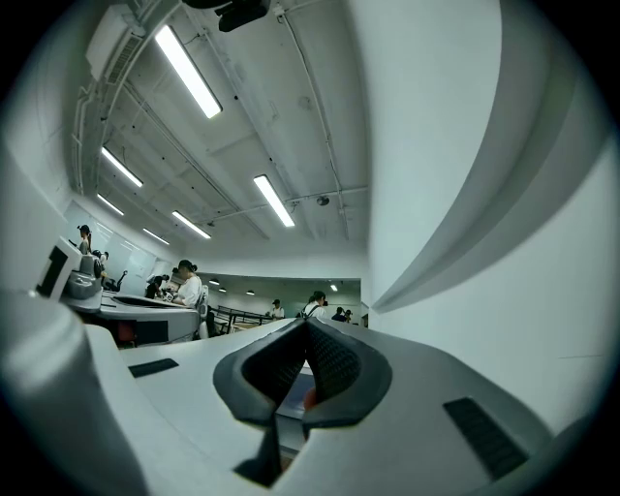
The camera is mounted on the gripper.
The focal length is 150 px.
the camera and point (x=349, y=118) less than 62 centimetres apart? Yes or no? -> no
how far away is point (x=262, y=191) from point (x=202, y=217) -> 3241 millimetres
